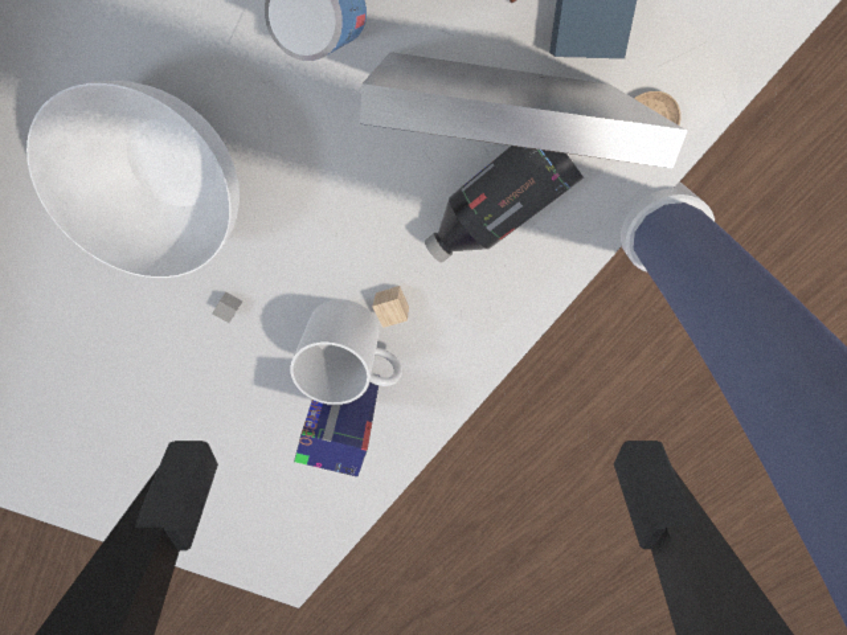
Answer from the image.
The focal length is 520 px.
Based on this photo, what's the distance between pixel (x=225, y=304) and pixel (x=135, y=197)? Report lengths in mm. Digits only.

147

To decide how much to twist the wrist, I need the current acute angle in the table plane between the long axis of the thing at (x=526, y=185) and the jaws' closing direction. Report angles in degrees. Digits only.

42

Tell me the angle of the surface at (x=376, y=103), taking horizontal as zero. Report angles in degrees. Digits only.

0

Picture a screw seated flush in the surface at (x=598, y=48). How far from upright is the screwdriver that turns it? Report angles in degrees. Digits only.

0

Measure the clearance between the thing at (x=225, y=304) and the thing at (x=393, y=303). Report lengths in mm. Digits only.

164

